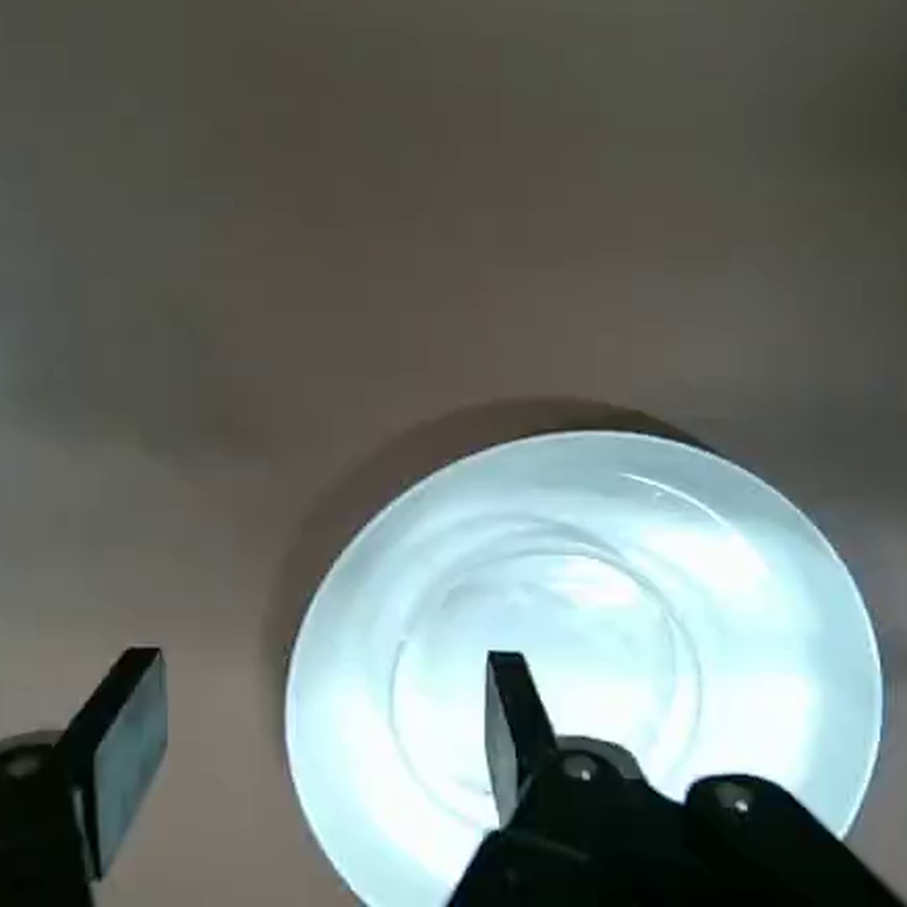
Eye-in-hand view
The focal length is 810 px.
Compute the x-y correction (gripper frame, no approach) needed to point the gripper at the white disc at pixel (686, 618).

right: 108 mm, then down: 25 mm

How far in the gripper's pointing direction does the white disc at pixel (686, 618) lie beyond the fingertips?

~100 mm

